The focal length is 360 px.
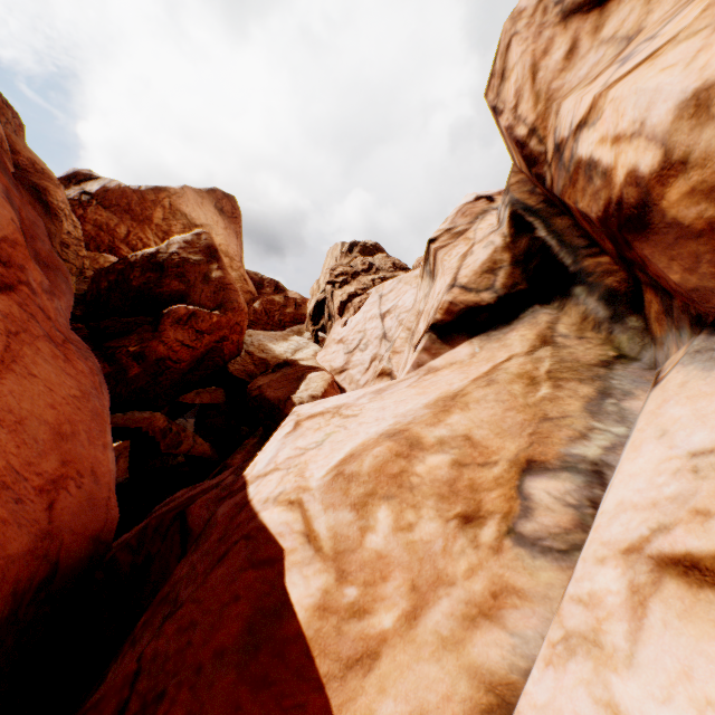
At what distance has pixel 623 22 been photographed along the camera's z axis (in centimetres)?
514

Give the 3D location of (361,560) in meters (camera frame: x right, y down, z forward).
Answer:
(0.05, 2.36, 4.16)

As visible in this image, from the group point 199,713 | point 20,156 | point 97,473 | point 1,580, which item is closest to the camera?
point 199,713

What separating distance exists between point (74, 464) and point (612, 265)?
37.2ft

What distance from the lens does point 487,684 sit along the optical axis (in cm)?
315

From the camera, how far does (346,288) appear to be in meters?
30.9

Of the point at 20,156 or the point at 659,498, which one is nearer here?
the point at 659,498

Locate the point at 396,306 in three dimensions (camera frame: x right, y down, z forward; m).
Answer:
(2.74, -3.61, 25.42)

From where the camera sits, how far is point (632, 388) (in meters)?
5.18

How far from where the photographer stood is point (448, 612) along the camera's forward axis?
3.62 m

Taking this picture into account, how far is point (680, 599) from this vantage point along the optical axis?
2.22 m

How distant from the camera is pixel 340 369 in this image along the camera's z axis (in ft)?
85.9

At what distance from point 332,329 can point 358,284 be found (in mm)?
5020

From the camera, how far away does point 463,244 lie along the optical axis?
31.0 feet

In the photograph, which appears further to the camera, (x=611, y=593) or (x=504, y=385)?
(x=504, y=385)

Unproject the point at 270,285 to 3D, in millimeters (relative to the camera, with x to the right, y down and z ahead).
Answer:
(-15099, -12566, 62344)

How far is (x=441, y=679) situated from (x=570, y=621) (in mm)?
1337

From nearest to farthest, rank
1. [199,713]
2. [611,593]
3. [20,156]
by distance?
[611,593] → [199,713] → [20,156]

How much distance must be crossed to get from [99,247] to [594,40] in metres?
41.9

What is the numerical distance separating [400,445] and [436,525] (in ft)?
3.99

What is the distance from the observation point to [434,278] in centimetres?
1022

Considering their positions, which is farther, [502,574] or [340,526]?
[340,526]

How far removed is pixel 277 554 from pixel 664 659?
3643 millimetres
